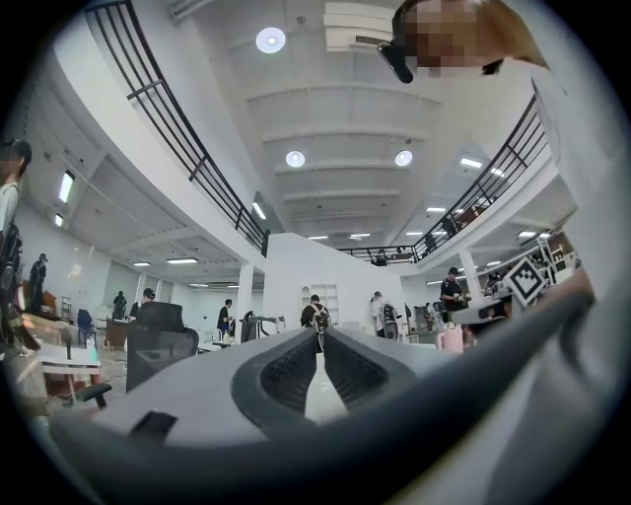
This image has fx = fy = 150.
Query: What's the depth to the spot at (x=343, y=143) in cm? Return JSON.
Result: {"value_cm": 436}
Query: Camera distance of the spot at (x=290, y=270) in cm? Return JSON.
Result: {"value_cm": 416}
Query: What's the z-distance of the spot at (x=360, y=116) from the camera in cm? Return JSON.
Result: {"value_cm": 350}
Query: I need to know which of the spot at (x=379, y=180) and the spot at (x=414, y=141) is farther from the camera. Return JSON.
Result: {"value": "spot at (x=379, y=180)"}
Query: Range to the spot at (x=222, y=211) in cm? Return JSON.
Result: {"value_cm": 278}
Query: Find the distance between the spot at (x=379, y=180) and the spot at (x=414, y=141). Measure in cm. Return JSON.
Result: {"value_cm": 209}
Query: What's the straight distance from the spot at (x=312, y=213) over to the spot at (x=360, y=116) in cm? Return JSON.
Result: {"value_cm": 476}
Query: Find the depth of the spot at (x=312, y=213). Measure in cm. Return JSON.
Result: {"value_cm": 745}
